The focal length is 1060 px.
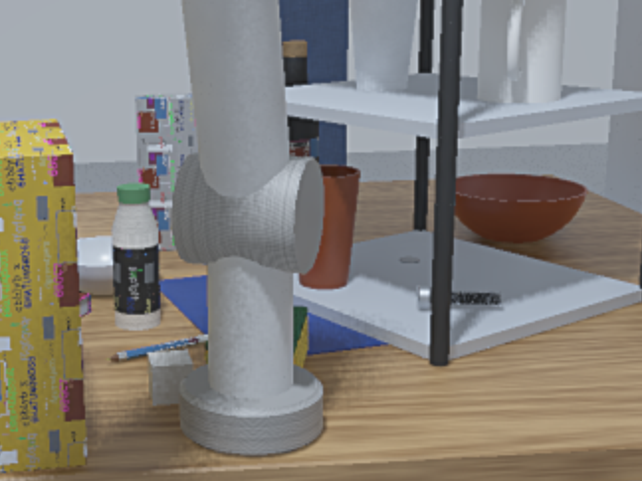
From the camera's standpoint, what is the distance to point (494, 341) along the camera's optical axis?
937 mm

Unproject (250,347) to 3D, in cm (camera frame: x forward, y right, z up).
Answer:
(71.9, -4.8, -7.3)

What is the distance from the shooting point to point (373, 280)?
108.0 cm

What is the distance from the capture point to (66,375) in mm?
676

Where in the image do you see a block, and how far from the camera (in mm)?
(167, 375), 793 mm

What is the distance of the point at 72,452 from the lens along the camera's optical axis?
0.691 meters

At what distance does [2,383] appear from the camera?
0.665m

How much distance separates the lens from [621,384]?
0.867 m

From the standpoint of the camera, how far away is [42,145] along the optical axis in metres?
0.670

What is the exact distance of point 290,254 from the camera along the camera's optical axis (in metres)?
0.688

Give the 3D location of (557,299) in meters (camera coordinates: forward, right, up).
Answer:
(1.030, 0.215, -0.055)
